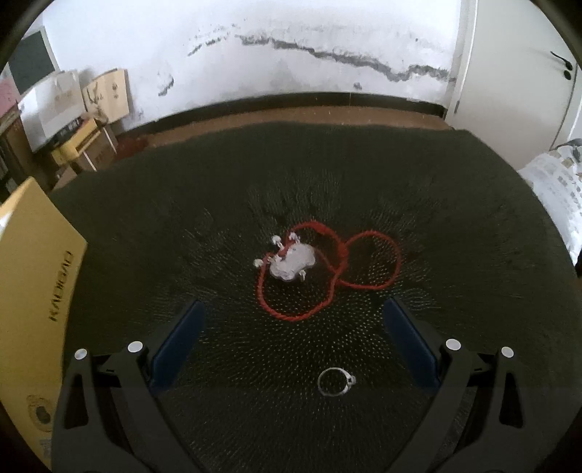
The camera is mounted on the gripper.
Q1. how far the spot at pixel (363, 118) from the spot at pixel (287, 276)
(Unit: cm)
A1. 136.2 cm

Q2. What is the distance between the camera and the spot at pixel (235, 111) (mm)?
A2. 1235 mm

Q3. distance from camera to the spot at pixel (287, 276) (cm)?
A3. 14.4 cm

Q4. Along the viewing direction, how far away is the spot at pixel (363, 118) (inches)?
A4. 47.0 in

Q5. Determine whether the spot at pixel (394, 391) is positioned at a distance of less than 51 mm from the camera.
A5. No

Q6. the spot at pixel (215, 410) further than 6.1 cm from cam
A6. Yes

